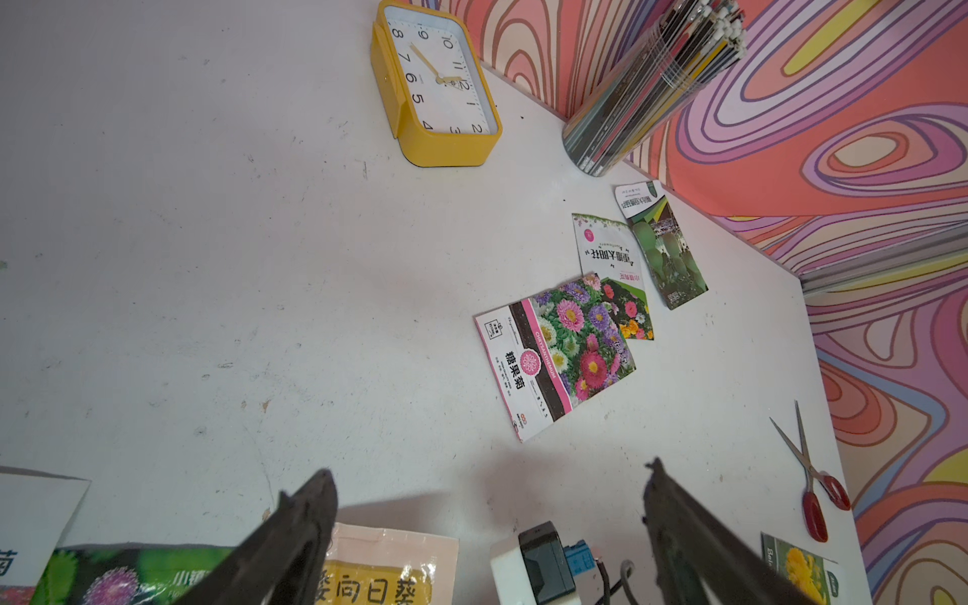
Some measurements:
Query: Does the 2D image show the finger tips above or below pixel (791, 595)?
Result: above
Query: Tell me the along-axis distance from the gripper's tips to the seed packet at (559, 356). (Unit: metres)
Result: approx. 0.223 metres
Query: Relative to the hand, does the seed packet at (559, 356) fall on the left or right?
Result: right
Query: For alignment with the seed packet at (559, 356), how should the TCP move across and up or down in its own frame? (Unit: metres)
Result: right 0.077 metres and down 0.119 metres
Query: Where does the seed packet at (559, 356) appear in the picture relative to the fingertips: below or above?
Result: above
